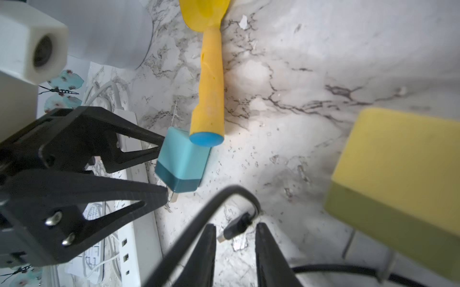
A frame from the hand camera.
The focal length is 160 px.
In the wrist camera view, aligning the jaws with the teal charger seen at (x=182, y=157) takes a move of 1.6 inches to the left and 0.8 inches up.
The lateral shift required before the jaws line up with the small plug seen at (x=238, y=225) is 0.2 inches to the right.
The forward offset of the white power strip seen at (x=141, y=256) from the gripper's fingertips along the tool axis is 1.3 inches.
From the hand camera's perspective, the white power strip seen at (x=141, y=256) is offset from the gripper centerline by 3.1 inches down.
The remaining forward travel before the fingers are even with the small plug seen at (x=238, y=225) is 0.7 inches.
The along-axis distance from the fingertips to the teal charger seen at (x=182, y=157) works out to 1.9 inches.
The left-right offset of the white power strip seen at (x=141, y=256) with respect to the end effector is 3.5 inches to the left.
